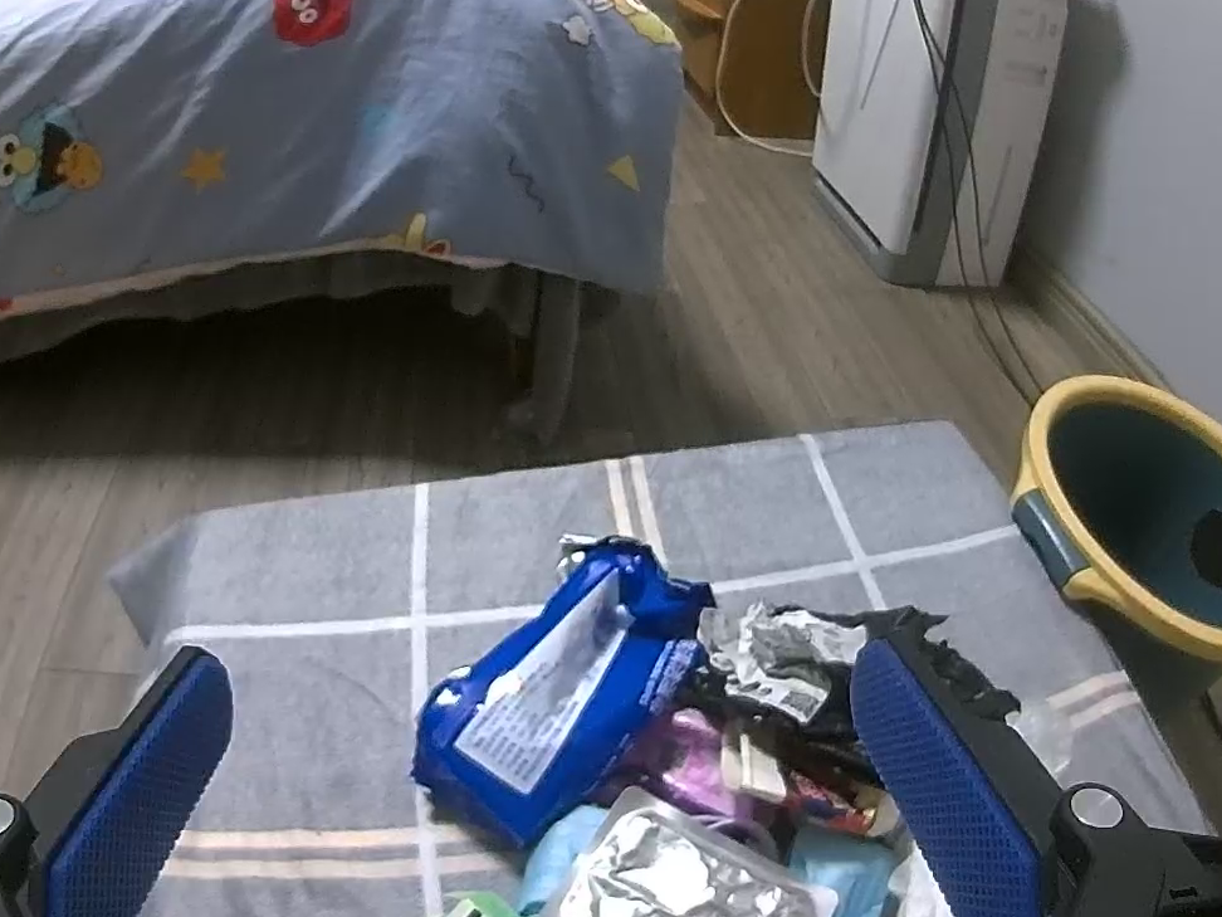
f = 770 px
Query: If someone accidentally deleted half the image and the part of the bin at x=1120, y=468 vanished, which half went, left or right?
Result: right
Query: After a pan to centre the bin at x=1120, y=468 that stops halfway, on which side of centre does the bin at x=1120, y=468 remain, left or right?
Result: right
